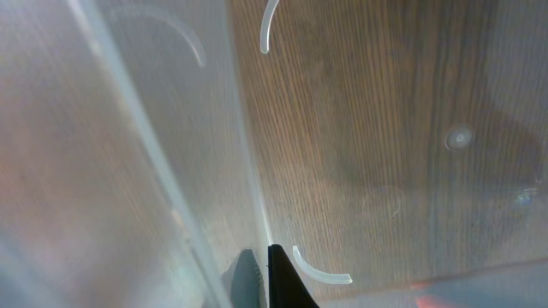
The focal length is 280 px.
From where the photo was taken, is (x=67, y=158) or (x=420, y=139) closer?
(x=420, y=139)

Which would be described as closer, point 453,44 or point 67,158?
point 453,44

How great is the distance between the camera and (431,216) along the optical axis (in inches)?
6.55

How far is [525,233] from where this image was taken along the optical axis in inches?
6.44

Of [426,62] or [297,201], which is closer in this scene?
[426,62]

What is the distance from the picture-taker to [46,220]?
0.206 meters

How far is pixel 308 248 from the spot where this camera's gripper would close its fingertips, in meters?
0.099

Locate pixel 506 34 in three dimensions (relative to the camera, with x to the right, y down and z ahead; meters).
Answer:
(0.105, -0.054, 0.124)

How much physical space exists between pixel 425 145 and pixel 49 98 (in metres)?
0.219

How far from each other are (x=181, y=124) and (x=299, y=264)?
0.123 metres

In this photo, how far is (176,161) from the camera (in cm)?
17.4

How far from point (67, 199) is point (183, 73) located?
5.19 inches

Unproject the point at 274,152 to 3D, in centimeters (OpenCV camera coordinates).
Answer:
(0.0, -0.1, 16.2)

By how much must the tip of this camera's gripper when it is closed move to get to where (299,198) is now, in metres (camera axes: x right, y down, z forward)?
(0.016, -0.007, 0.077)

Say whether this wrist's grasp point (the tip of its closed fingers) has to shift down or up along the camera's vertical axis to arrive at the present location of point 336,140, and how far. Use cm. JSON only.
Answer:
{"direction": "up", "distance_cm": 4.1}

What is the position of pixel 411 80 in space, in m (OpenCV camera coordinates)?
(0.068, -0.037, 0.137)

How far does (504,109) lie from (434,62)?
44mm

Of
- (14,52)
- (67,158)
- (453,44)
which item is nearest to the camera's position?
(453,44)

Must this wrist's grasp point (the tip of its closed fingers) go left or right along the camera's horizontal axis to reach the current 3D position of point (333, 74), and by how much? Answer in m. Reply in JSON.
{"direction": "right", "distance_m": 0.031}

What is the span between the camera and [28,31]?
0.493ft

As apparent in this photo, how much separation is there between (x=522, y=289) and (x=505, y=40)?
161mm

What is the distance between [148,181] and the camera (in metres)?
0.182

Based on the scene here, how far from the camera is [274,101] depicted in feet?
0.491

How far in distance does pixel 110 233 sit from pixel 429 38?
0.235 m

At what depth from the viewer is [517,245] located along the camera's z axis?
16.7 centimetres

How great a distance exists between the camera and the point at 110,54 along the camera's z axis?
5.97 inches

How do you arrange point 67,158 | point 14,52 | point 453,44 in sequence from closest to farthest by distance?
1. point 453,44
2. point 14,52
3. point 67,158
